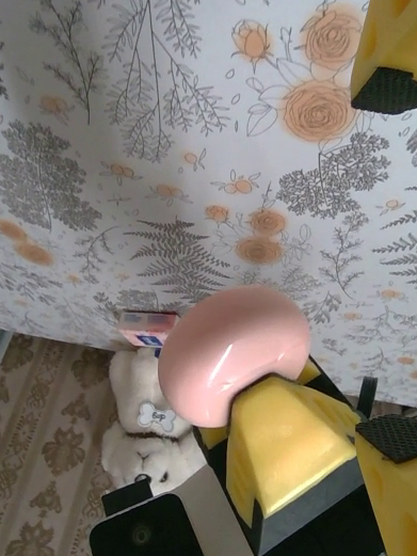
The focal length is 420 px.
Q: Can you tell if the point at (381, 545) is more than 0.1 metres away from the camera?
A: Yes
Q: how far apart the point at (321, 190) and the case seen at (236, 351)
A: Roughly 0.199 metres in a straight line.
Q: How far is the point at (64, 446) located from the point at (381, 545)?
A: 0.624 metres
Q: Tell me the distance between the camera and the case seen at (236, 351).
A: The camera is 0.113 metres from the case seen at (236, 351).
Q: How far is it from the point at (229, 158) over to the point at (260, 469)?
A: approx 0.201 metres
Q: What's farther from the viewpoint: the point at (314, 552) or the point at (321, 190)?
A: The point at (321, 190) is further away.
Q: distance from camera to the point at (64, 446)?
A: Close to 0.667 metres.
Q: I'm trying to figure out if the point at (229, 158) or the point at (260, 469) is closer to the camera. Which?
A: I'd say the point at (260, 469).
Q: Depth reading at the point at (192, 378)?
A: Somewhere near 0.114 metres.
